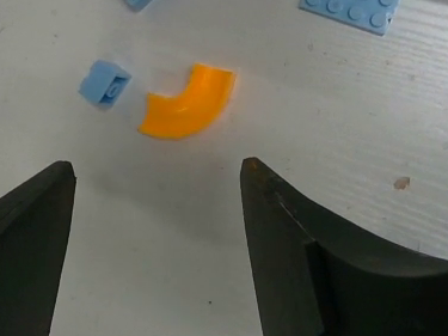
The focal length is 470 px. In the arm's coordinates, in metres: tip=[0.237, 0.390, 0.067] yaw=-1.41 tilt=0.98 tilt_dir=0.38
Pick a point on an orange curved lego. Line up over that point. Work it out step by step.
Orange curved lego: pixel (189, 102)
Where the gripper would land: (193, 163)
Error right in the picture ≈ 0.000 m
Error up in the picture ≈ 0.023 m
Picture right, in the arm's axes = (cos(yaw), sin(yaw)) = (cos(-1.41), sin(-1.41)) = (0.160, -0.987)
Picture up, in the arm's axes = (-sin(yaw), cos(yaw)) = (0.987, 0.160)
Move = error right * picture right + error up * picture up = 0.000 * (0.160, -0.987) + 0.023 * (0.987, 0.160) = (0.023, 0.004) m
New position = tip + move = (0.237, 0.390) + (0.023, 0.004) = (0.260, 0.394) m
Length of the move = sqrt(0.023^2 + 0.004^2) = 0.023 m
Lined up already (within 0.02 m)? 0.023 >= 0.02, so no
